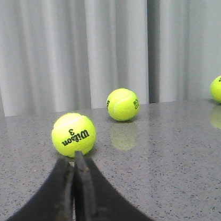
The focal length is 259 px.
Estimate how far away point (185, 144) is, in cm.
40.2
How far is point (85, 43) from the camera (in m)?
0.633
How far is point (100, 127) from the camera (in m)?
0.519
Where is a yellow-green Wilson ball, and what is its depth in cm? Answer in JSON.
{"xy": [73, 134], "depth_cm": 36.9}
